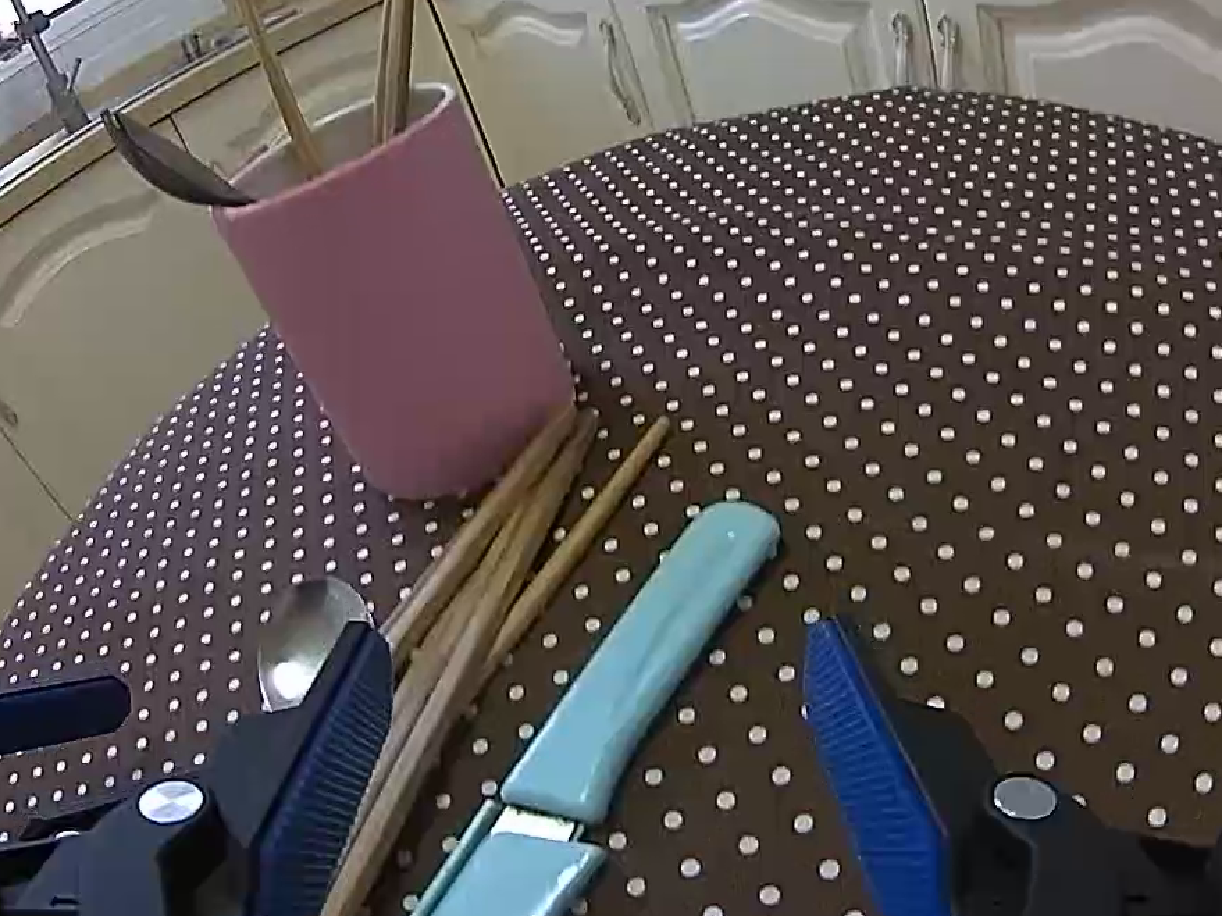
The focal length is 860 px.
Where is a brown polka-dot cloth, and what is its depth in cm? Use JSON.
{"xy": [1153, 464], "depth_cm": 18.8}
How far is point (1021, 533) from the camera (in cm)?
18.9
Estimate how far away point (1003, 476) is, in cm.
20.5
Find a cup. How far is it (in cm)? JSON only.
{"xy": [388, 270], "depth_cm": 22.4}
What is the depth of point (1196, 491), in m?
0.176
